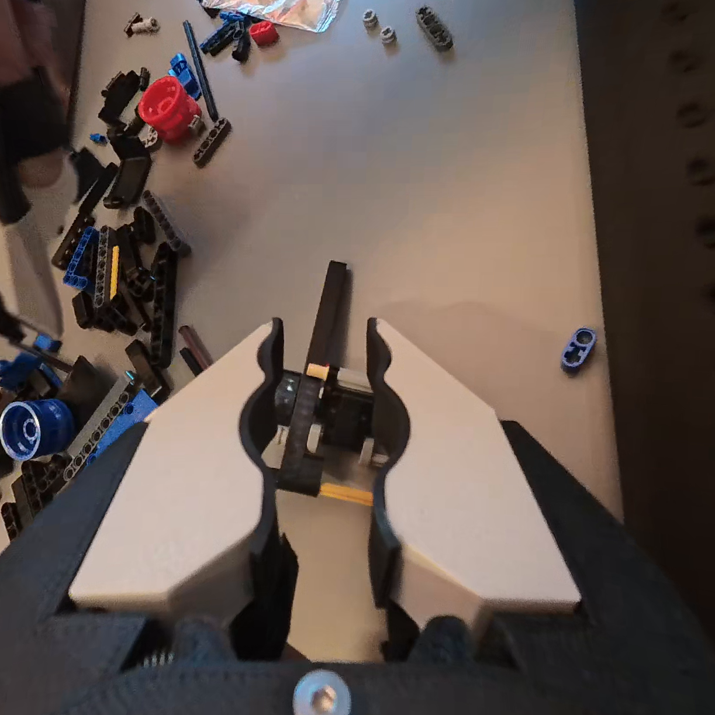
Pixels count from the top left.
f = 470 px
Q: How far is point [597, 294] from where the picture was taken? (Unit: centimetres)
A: 17.8 cm.
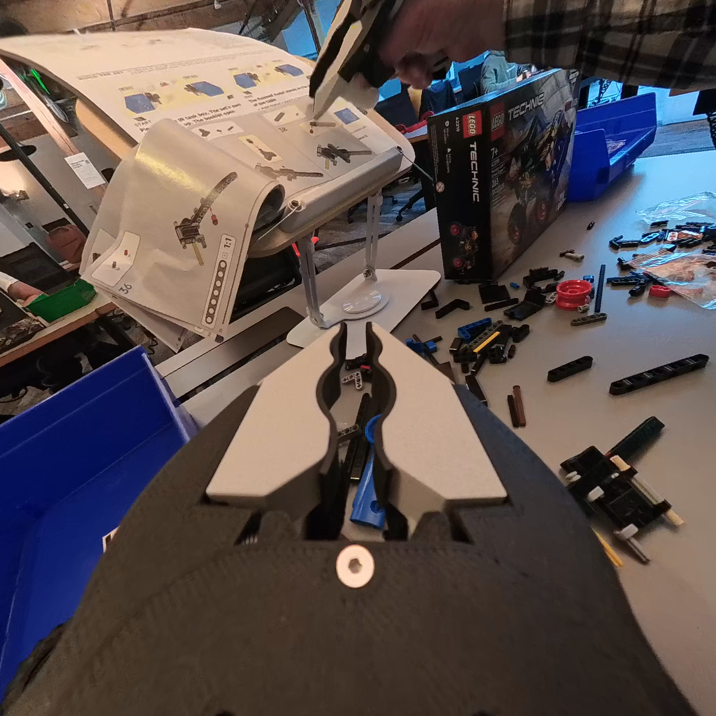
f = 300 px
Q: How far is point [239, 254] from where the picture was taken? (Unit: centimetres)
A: 24.5 cm.
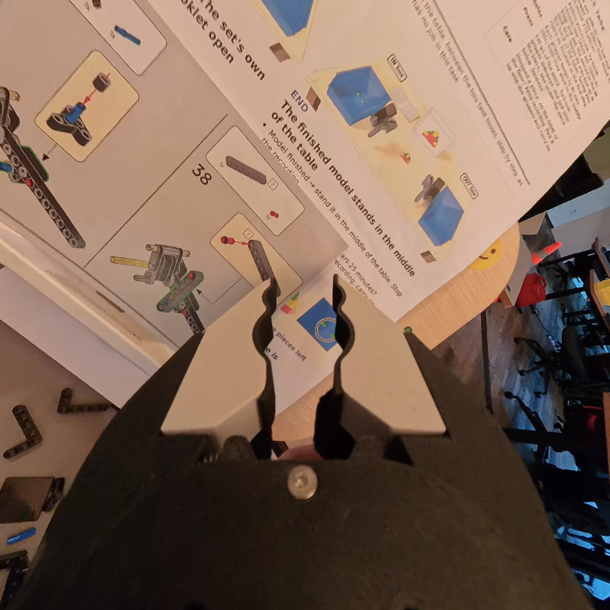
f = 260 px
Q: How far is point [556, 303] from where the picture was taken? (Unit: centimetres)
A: 437.6 cm.
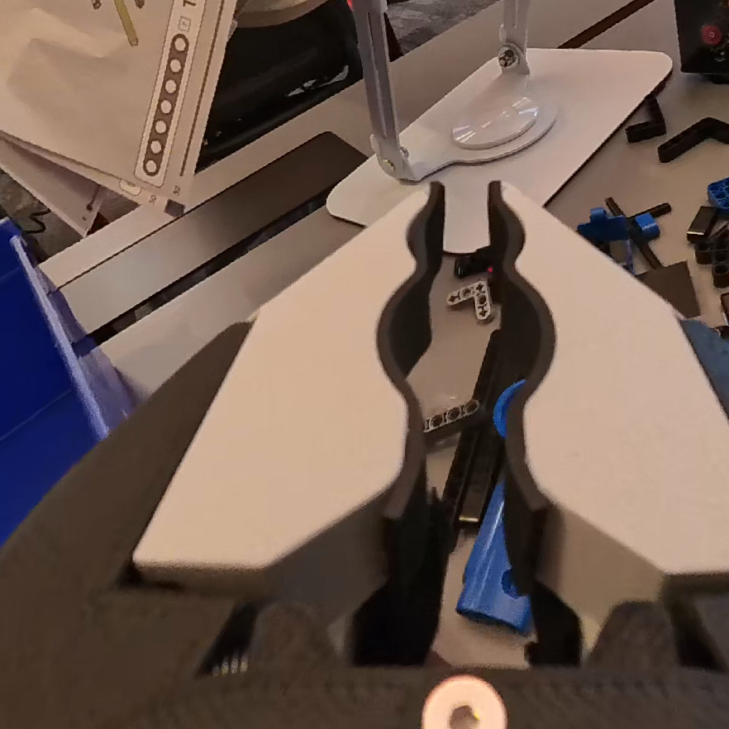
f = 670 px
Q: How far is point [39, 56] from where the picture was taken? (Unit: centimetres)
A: 27.1 cm.
